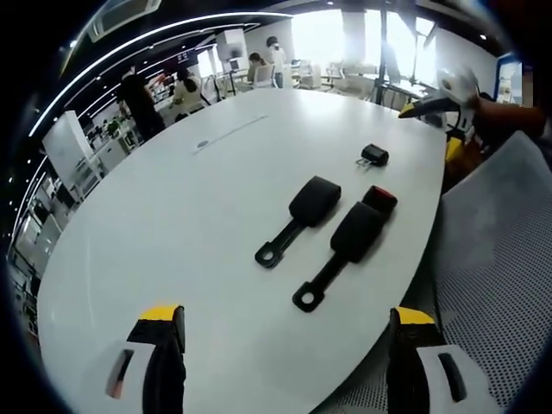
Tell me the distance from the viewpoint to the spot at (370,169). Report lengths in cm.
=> 31.3 cm
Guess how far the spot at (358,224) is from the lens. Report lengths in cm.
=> 20.7 cm
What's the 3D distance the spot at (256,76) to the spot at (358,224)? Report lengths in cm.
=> 254.6 cm
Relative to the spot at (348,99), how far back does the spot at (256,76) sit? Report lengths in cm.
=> 123.8 cm
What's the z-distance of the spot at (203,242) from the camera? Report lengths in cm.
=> 23.8 cm
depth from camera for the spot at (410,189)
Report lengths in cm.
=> 27.7 cm
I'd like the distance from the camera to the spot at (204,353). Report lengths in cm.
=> 15.0 cm
